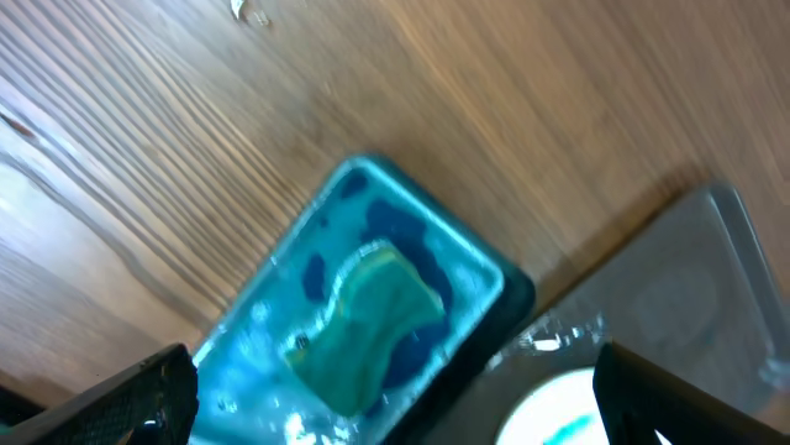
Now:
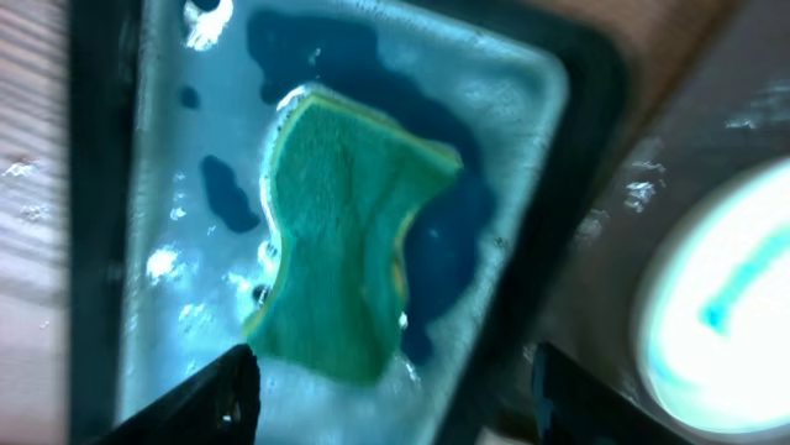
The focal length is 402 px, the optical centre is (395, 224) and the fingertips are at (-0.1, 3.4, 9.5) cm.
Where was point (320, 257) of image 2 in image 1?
[361, 335]
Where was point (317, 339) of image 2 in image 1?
[334, 380]
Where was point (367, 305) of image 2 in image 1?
[367, 369]
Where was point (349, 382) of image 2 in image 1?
[337, 414]
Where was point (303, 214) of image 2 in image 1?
[364, 310]
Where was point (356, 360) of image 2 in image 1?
[348, 401]
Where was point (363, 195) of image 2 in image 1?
[396, 311]
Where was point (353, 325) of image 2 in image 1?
[358, 379]
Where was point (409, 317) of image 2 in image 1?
[382, 384]
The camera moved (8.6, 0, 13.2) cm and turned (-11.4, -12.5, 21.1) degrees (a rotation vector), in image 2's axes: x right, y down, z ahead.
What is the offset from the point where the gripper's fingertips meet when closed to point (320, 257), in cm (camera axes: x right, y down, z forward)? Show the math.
Match in image 1: (361, 335)
Lens distortion: small
With the camera's turn undone = (361, 335) rotated by (11.4, 12.5, -21.1) degrees = (474, 244)
Shift in x = 474 - 320 = 154 px
Pixels from centre = 474 - 395 = 79 px
Depth = (focal length * move right - pixels from centre * move ahead) / shift = (402 * 8.6 - 79 * 13.2) / 154 = (3457.2 - 1042.8) / 154 = 2414.4 / 154 = 15.7 cm
Right of the camera = (x - centre x) * depth / focal length = (320 - 395) * 15.7 / 402 = -2.9 cm
Down from the camera = (y - centre y) * depth / focal length = (257 - 224) * 15.7 / 402 = 1.3 cm
Offset = (right, down, depth) - fingertips = (-2.9, 1.3, 15.7) - (-0.1, 3.4, 9.5) = (-2.8, -2.1, 6.2) cm
Between the fingers? no
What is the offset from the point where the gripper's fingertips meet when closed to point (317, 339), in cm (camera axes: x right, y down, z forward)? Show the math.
Match in image 1: (334, 380)
Lens distortion: small
With the camera's turn undone = (334, 380) rotated by (11.4, 12.5, -21.1) degrees = (464, 290)
Shift in x = 464 - 317 = 147 px
Pixels from centre = 464 - 395 = 69 px
Depth = (focal length * move right - pixels from centre * move ahead) / shift = (402 * 8.6 - 69 * 13.2) / 147 = (3457.2 - 910.8) / 147 = 2546.4 / 147 = 17.3 cm
Right of the camera = (x - centre x) * depth / focal length = (317 - 395) * 17.3 / 402 = -3.4 cm
Down from the camera = (y - centre y) * depth / focal length = (339 - 224) * 17.3 / 402 = 4.9 cm
Offset = (right, down, depth) - fingertips = (-3.4, 4.9, 17.3) - (-0.1, 3.4, 9.5) = (-3.3, 1.5, 7.8) cm
Between the fingers? no
